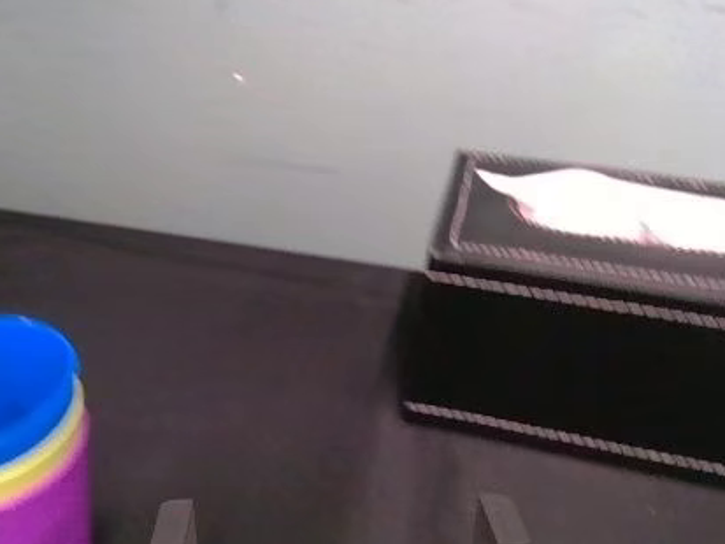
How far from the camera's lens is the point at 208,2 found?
2.205ft

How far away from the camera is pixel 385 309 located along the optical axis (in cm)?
42.6

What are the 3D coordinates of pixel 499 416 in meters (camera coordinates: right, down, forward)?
(0.063, 0.068, 0.327)

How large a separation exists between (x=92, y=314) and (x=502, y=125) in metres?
0.435

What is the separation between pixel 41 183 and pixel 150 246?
43.1 centimetres

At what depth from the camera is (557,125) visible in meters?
0.666

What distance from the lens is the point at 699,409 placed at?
30.2 centimetres

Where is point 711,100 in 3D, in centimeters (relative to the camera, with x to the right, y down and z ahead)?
(29.9, -14.7, 63.2)

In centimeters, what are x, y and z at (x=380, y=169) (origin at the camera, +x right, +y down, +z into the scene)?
(1.6, -10.5, 72.2)

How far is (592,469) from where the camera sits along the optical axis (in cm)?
32.5

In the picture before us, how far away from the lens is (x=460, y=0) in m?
0.629

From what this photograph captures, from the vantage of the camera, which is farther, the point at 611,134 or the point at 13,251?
the point at 611,134

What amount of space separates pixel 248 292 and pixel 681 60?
0.435 m

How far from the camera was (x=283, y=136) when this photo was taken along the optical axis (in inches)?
28.53

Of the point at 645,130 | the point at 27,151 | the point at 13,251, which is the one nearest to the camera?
the point at 13,251

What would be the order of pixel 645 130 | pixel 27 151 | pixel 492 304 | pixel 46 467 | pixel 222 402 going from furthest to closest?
pixel 27 151 → pixel 645 130 → pixel 222 402 → pixel 492 304 → pixel 46 467

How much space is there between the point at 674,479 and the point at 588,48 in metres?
0.424

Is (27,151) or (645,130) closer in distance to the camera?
(645,130)

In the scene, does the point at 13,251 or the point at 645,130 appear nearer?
the point at 13,251

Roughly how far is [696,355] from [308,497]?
0.169 meters

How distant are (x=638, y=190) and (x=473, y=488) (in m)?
0.156

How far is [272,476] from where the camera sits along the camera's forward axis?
304 mm

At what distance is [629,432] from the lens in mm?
316
